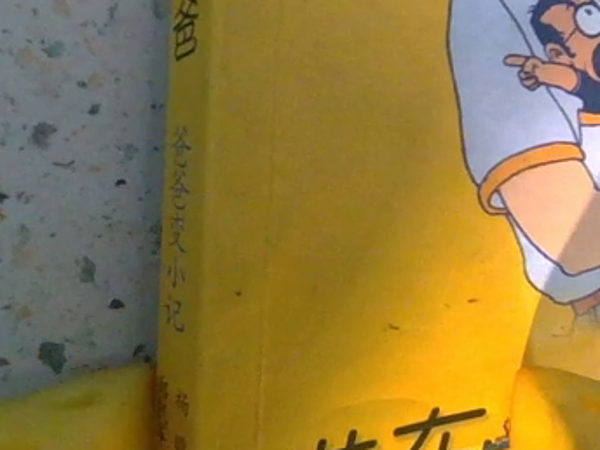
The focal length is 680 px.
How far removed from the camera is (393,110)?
0.08 meters

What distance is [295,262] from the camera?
0.08 meters

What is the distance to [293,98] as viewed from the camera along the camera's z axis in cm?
7.5

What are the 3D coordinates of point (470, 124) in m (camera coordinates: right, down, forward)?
(0.021, -0.012, 0.082)

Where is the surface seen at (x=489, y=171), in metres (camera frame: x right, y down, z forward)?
(0.024, -0.007, 0.084)

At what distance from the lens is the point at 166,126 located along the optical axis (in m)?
0.09

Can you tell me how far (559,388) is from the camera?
83 millimetres

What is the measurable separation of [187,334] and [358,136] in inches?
1.18

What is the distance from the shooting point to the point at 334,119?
0.252ft

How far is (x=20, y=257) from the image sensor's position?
8.7cm

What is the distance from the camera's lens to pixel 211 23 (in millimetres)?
71

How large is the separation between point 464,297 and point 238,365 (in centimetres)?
3.0

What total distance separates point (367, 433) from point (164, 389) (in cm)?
2.6

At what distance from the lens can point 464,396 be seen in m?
0.09

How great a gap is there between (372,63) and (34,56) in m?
0.04

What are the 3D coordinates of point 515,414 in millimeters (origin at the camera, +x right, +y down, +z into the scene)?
(30, 26, 94)

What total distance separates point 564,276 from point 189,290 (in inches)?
1.93

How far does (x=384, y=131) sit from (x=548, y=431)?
4.0 centimetres
